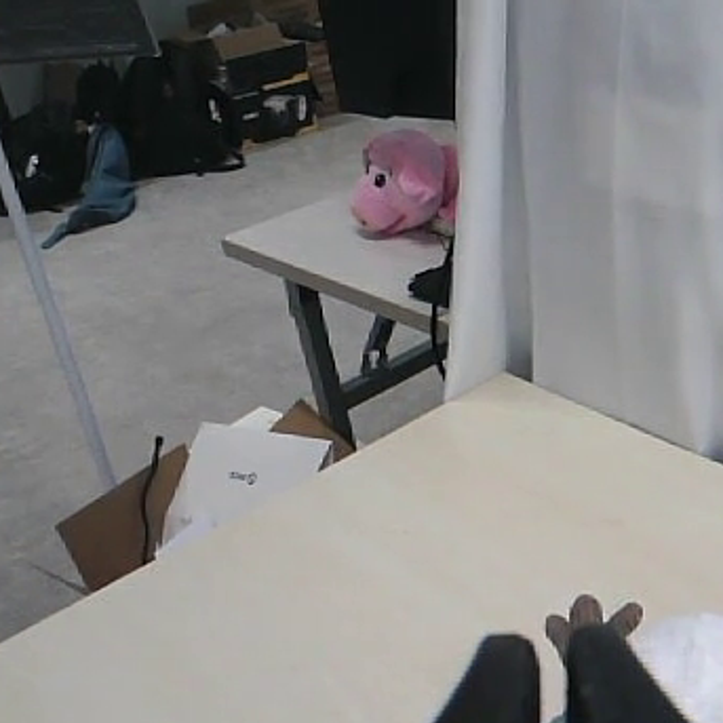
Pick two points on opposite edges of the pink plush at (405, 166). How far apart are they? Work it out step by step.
Physical span ≈ 11.8 cm
Edges: (405, 129), (405, 230)
Span in pixels = 230 − 129 = 101 px
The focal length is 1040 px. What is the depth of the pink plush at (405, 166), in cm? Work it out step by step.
Depth = focal length × physical span ÷ span in pixels = 1040 × 11.8 ÷ 101 = 121.5 cm
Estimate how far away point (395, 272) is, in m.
1.218
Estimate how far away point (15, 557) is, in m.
1.978
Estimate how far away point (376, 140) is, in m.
1.263
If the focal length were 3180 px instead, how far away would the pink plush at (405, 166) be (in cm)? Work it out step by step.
Depth = focal length × physical span ÷ span in pixels = 3180 × 11.8 ÷ 101 = 371.5 cm
